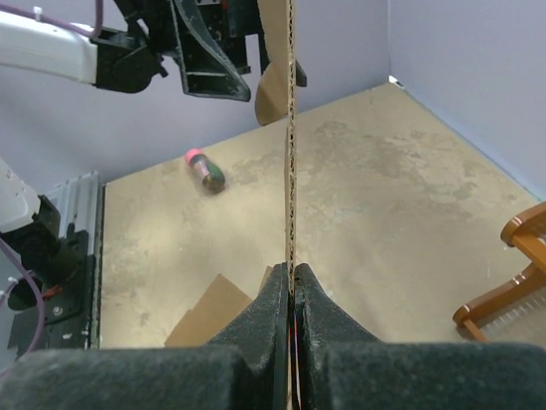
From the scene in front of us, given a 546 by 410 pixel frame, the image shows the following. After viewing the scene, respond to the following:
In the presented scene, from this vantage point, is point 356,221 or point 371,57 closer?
point 356,221

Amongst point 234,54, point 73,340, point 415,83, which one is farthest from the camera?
point 415,83

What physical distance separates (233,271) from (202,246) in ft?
0.29

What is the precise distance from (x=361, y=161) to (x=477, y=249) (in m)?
0.28

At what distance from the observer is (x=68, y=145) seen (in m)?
0.86

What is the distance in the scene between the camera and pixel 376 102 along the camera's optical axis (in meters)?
0.88

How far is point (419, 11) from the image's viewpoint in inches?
29.93

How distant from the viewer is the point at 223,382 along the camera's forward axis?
3.2 centimetres

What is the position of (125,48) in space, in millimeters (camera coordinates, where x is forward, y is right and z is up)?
(436, -159, 169)

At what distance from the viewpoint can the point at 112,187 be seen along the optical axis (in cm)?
88.1

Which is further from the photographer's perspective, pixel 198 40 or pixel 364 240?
pixel 364 240

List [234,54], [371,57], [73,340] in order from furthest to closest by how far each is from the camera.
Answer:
[371,57]
[73,340]
[234,54]

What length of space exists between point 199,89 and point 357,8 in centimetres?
57.7

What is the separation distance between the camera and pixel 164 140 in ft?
2.94

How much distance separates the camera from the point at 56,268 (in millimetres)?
651

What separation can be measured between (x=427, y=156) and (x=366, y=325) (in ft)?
1.19

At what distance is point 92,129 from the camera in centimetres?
85.4

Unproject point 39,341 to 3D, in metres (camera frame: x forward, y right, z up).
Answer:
(0.604, -0.358, -0.211)

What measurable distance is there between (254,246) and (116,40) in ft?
1.16

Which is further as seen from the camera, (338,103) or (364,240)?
(338,103)

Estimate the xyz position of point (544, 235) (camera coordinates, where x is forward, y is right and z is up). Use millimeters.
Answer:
(358, 263, -30)

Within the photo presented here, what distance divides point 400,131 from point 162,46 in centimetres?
51.6

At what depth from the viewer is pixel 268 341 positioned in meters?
0.07
